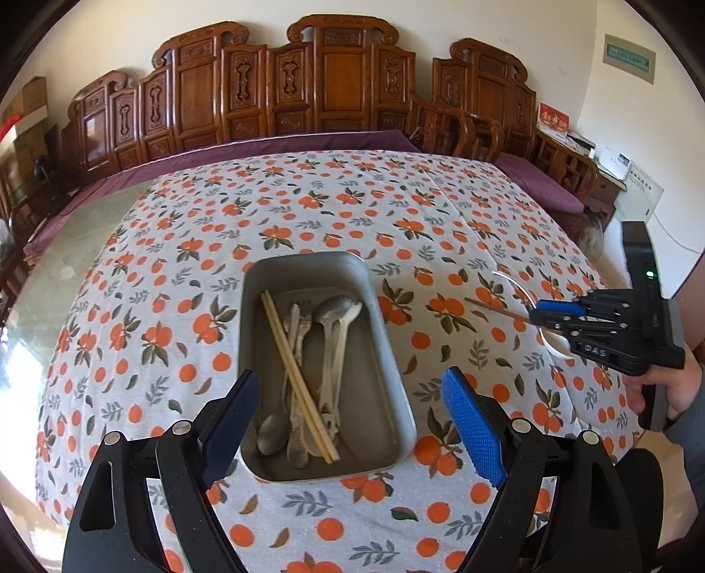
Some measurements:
(1) What distance is pixel column 266, row 389 from the camera at? Report lengths in millimeters. Return JSON.
Solution: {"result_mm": 233}
(2) What's the range from the camera to pixel column 460, row 484? Report lengths in millimeters. Return JSON.
Solution: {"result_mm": 182}
(3) Distance of pixel column 409, row 119 from the lens? Report lengths in millimeters. Return JSON.
Solution: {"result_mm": 1085}
(4) So which is further, pixel column 354, row 171 or pixel column 339, row 80? Return JSON.
Solution: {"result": "pixel column 339, row 80"}
(5) Camera-to-pixel column 254, row 121 range? Report lengths in millimeters. Return JSON.
Solution: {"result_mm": 1013}
(6) Compute the depth of pixel column 272, row 382 in camera coordinates. Report lengths in millimeters. Return JSON.
Solution: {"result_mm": 238}
